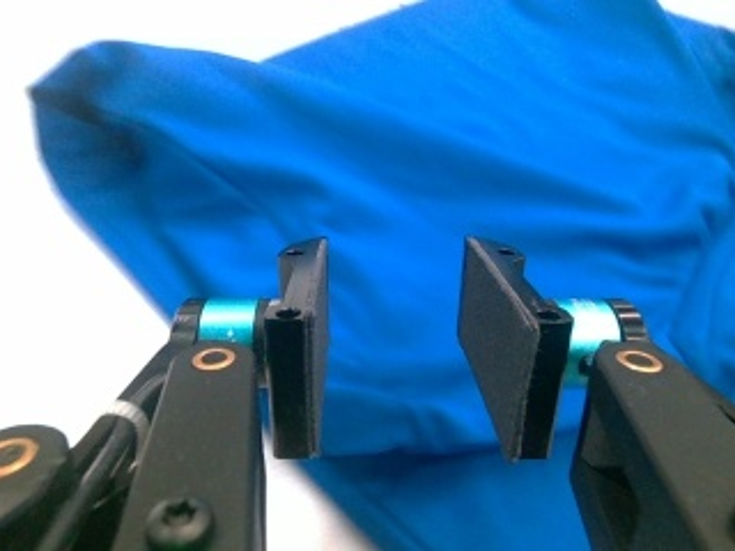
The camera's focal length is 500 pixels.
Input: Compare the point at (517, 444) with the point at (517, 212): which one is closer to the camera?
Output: The point at (517, 444) sits closer.
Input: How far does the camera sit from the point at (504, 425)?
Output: About 0.089 m from the camera.
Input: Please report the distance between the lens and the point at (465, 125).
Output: 0.217 m or so.
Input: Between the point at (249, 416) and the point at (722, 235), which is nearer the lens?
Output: The point at (249, 416) is closer to the camera.
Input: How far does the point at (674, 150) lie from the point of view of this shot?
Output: I'd estimate 0.231 m.
